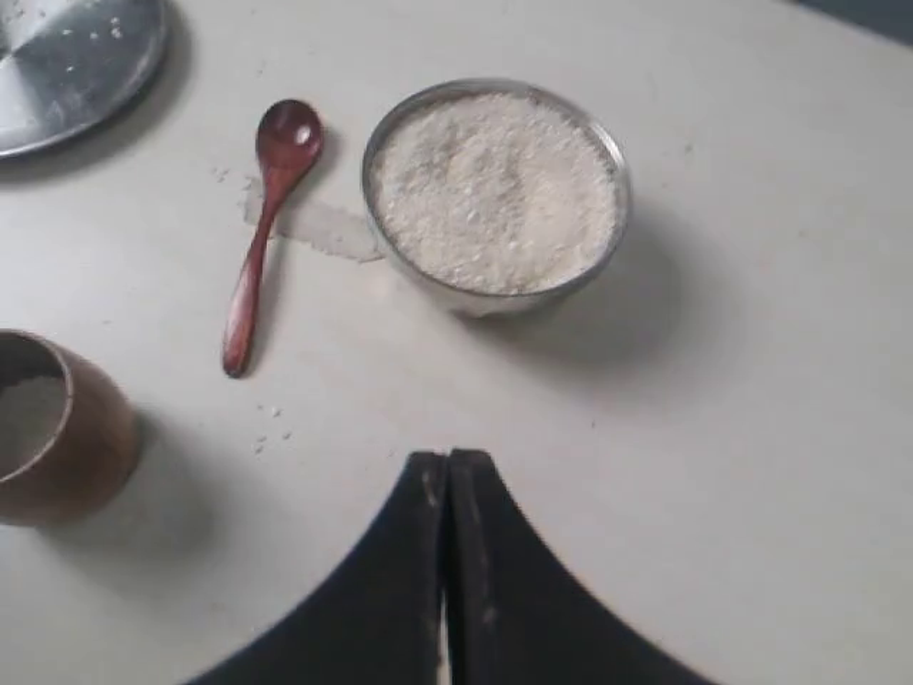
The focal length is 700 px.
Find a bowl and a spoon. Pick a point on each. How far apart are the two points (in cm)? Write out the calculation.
Bowl: pixel (471, 303), depth ≈ 33.3 cm
Spoon: pixel (290, 134), depth ≈ 43.2 cm
Offset across the image ≈ 15.0 cm
Depth offset = 43.2 - 33.3 = 9.9 cm
Distance = √(offset across the image² + depth offset²) = √(15.0² + 9.9²) = 18.0 cm
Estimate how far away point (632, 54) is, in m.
0.504
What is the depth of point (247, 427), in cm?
35.9
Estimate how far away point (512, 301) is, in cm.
32.8
